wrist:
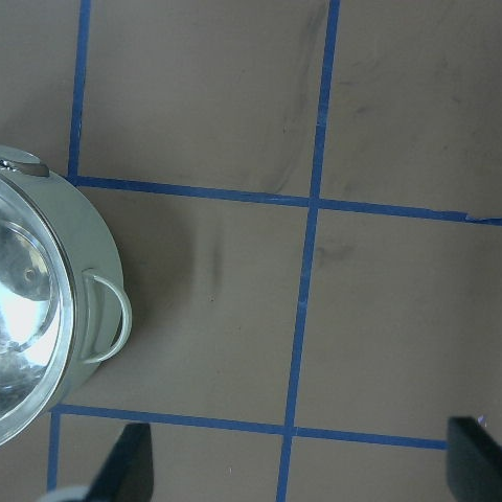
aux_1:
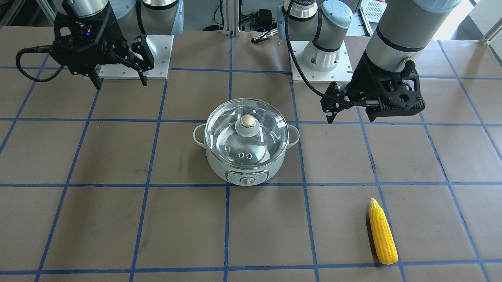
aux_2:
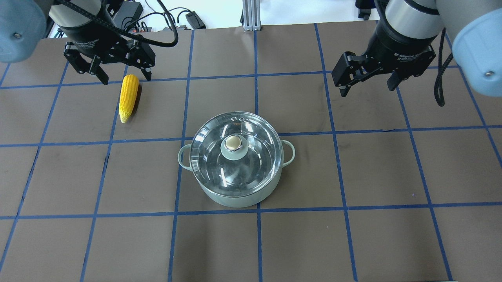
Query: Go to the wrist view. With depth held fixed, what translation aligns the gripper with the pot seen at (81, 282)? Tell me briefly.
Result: 148 mm to the left and 15 mm up, roughly.
